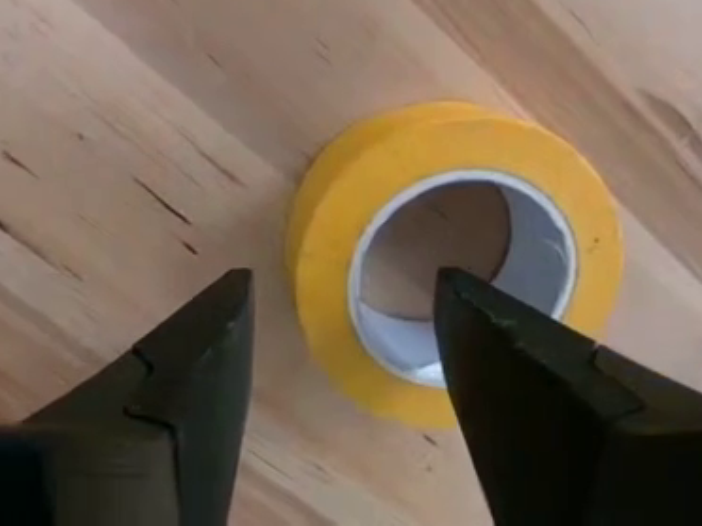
How far is the yellow tape roll @ [431, 146] from where the picture was taken?
0.113 metres
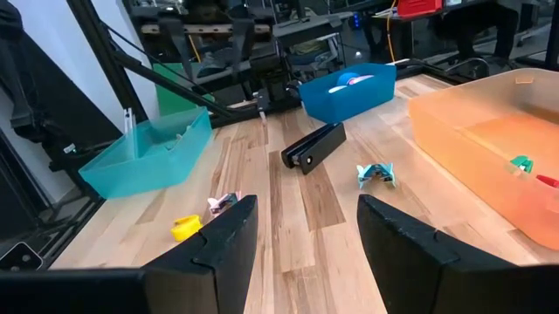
How far is the orange bin @ [484, 122] from where the picture was taken?
0.434 metres
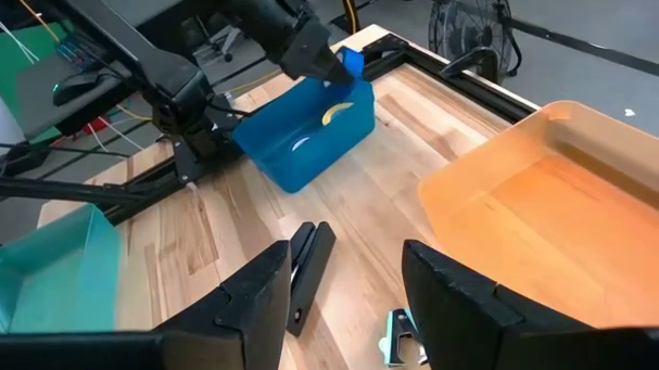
How far is the orange tray @ [542, 205] from where the picture was taken?
0.358 metres
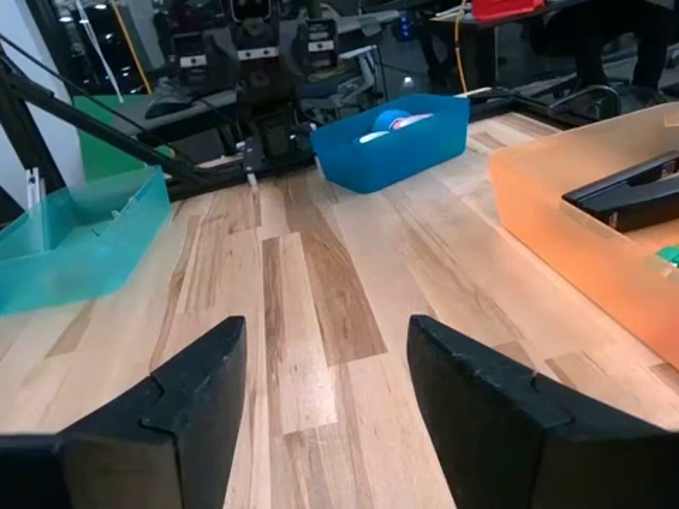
How far is the black stapler @ [651, 192] from where the picture was taken?
0.362 metres
